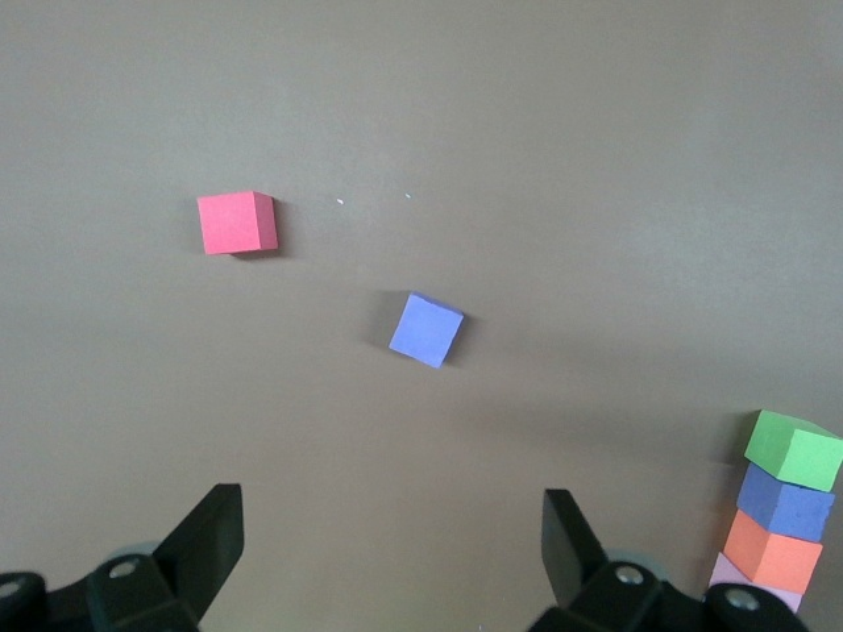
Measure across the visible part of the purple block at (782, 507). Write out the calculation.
Actual span ≈ 5.6 cm
Opposite edges: (773, 532), (791, 484)
Span in pixels = sqrt((791 - 773)^2 + (532 - 484)^2) = 51 px
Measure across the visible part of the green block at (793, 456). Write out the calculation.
Actual span ≈ 7.0 cm
Opposite edges: (785, 480), (806, 421)
Span in pixels = sqrt((806 - 785)^2 + (480 - 421)^2) = 63 px
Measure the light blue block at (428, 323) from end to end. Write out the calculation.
Actual span ≈ 6.3 cm
Opposite edges: (414, 357), (438, 302)
Span in pixels = sqrt((438 - 414)^2 + (357 - 302)^2) = 60 px
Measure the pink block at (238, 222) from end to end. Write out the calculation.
Actual span ≈ 7.3 cm
Opposite edges: (202, 228), (273, 218)
Span in pixels = sqrt((273 - 202)^2 + (228 - 218)^2) = 72 px
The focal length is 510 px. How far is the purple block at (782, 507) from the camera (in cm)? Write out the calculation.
Distance from the camera = focal length * actual span / span in pixels = 510 * 5.6 / 51 = 56.0 cm
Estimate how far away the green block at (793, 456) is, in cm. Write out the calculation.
Distance from the camera = focal length * actual span / span in pixels = 510 * 7.0 / 63 = 56.7 cm
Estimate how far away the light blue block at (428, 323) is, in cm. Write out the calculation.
Distance from the camera = focal length * actual span / span in pixels = 510 * 6.3 / 60 = 53.5 cm
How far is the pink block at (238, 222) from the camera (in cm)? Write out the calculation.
Distance from the camera = focal length * actual span / span in pixels = 510 * 7.3 / 72 = 51.7 cm
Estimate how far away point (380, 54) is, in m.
0.554
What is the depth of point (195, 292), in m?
0.593
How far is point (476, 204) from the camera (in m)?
0.572
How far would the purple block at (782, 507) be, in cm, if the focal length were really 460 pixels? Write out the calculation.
Distance from the camera = focal length * actual span / span in pixels = 460 * 5.6 / 51 = 50.5 cm
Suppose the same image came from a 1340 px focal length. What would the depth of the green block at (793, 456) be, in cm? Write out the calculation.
Distance from the camera = focal length * actual span / span in pixels = 1340 * 7.0 / 63 = 148.9 cm
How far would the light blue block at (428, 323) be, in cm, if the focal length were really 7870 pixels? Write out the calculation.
Distance from the camera = focal length * actual span / span in pixels = 7870 * 6.3 / 60 = 826.4 cm
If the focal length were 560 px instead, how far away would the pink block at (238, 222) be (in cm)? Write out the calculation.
Distance from the camera = focal length * actual span / span in pixels = 560 * 7.3 / 72 = 56.8 cm
